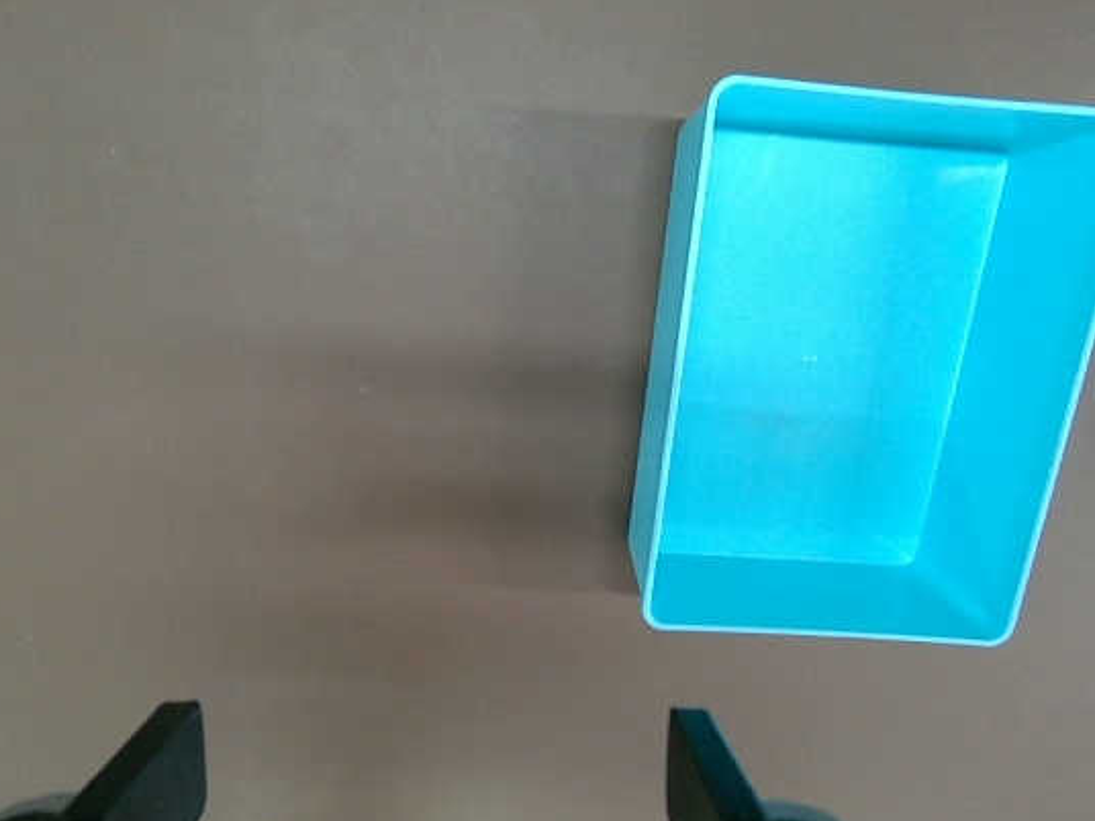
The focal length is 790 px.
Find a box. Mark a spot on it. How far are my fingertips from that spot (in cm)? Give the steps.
Where the fingertips would meet: pixel (443, 727), depth ≈ 16.4 cm
Box: pixel (1044, 356), depth ≈ 48.1 cm
Forward = object depth - fingertip depth = 48.1 - 16.4 = 31.7 cm
Right of the fingertips ≈ 34.9 cm
Down from the fingertips ≈ -11.1 cm
Total distance = √(forward² + right² + down²) = √(31.7² + 34.9² + (-11.1)²) = 48.4 cm
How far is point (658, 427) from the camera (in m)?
0.50
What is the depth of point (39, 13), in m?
0.48
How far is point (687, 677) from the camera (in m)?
0.61
